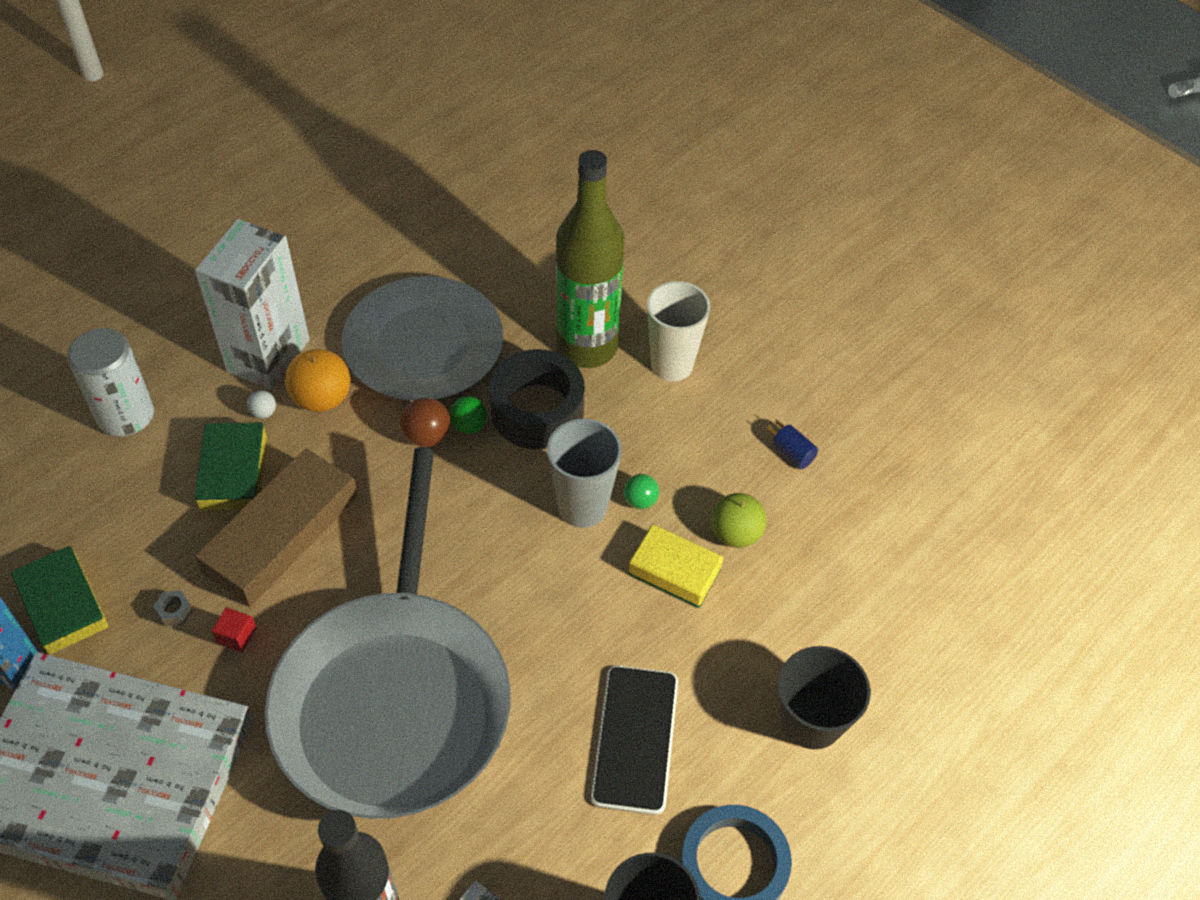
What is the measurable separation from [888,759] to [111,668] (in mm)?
796

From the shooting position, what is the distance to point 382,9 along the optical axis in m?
2.023

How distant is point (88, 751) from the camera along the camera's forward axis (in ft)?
4.334

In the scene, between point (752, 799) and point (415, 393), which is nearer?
point (752, 799)

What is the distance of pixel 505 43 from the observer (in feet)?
6.518

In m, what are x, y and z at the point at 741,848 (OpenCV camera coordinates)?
(0.136, 0.383, 1.319)

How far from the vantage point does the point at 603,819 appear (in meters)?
1.332

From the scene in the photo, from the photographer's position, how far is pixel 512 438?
1.574 meters

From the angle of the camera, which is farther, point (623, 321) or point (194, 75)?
point (194, 75)

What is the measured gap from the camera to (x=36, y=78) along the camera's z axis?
1.916 m

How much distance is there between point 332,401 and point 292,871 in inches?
20.85

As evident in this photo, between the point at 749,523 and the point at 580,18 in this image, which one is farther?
the point at 580,18

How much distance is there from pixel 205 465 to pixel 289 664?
0.275m

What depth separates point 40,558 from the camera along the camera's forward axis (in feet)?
4.757

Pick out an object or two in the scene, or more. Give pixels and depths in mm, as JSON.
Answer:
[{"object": "cup", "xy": [671, 341], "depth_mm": 1568}, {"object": "phone", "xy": [635, 740], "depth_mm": 1371}]

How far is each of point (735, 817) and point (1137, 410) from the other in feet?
2.379

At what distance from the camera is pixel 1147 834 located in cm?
133.8

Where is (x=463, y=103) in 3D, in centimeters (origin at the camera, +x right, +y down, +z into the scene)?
(-19.0, -48.3, 191.1)
